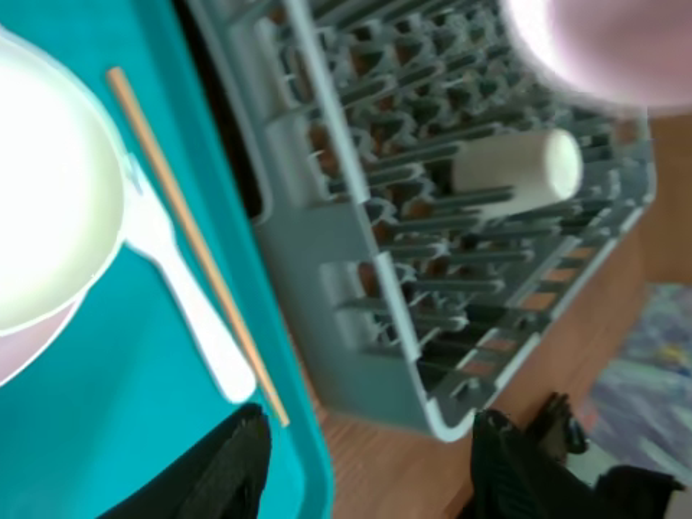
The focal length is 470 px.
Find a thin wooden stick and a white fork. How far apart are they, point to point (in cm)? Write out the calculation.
Thin wooden stick: at (116, 77), depth ≈ 24.7 cm
White fork: at (147, 231), depth ≈ 25.5 cm
Difference in the image plane ≈ 8.2 cm
Depth difference = 25.5 − 24.7 = 0.8 cm
Total distance = √(difference in the image plane² + depth difference²) = √(8.2² + 0.8²) = 8.2 cm
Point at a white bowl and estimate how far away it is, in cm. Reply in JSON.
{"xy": [19, 163], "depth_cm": 21.7}
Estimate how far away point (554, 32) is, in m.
0.196
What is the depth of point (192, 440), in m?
0.278
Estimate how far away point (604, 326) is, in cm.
72.9
